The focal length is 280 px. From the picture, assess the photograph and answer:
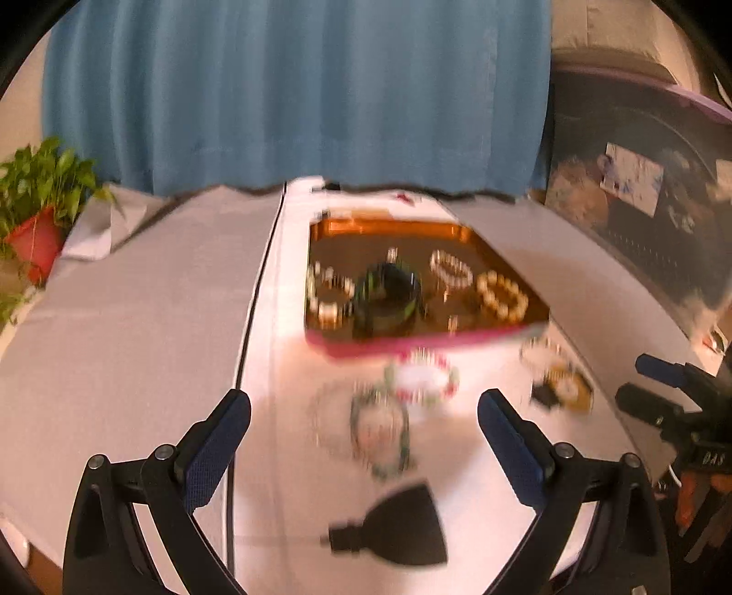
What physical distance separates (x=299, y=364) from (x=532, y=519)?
0.209m

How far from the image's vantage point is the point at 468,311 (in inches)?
10.75

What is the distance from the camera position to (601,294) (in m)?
0.322

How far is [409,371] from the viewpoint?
216 mm

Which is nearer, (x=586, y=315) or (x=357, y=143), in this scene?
(x=586, y=315)

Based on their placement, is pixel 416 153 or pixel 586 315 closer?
pixel 586 315

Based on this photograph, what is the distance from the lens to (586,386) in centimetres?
20.0

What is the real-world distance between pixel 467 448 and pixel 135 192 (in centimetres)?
64.9

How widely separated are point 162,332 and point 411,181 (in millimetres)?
532

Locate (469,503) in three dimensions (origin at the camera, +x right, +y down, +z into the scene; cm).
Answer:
(6.5, 11.8, 13.5)

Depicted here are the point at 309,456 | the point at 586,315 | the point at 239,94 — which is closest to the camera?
the point at 309,456

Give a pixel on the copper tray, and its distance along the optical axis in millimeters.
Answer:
(389, 225), 419 millimeters

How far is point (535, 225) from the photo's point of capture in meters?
0.514

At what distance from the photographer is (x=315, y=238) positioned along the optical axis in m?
0.391

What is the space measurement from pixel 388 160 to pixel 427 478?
0.544 m

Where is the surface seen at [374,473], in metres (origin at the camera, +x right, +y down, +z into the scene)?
(0.007, 0.100, 0.153)

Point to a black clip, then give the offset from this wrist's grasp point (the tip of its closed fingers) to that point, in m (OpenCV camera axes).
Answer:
(394, 527), offset (0.018, 0.089, -0.005)

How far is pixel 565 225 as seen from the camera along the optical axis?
0.520m

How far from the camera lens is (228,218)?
450mm
